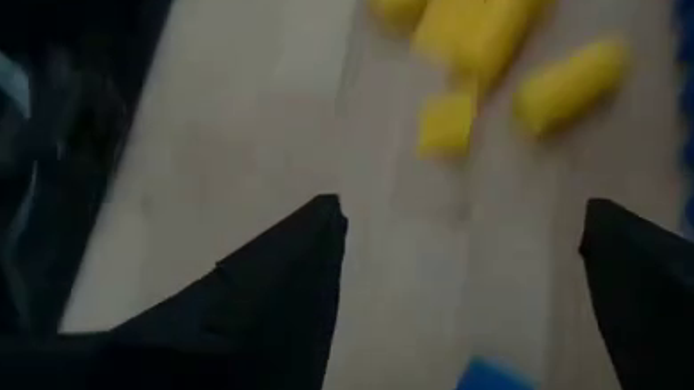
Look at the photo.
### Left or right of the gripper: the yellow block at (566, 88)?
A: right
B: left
A

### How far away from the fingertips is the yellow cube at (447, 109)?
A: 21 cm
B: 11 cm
A

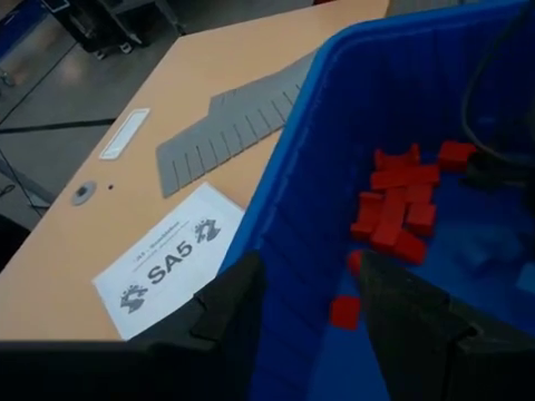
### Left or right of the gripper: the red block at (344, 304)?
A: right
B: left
A

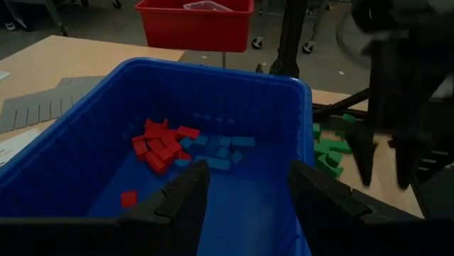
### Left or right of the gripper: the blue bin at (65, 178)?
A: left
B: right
A

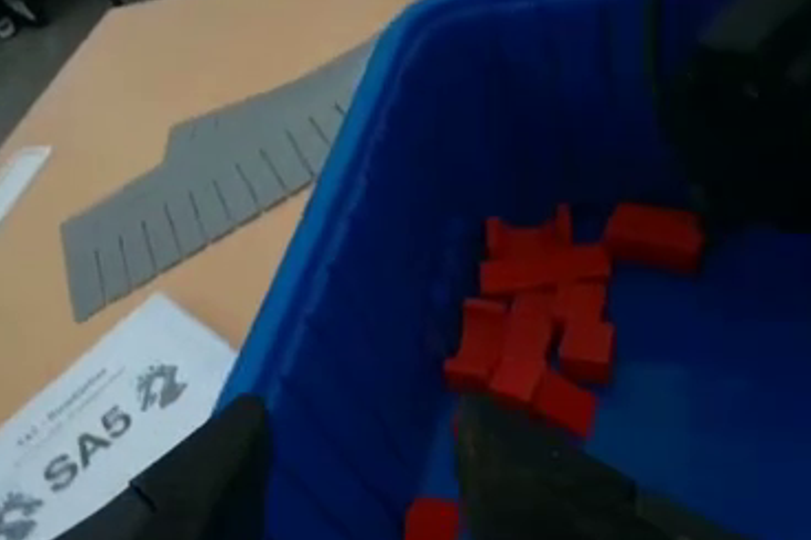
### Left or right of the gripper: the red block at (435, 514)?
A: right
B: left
A

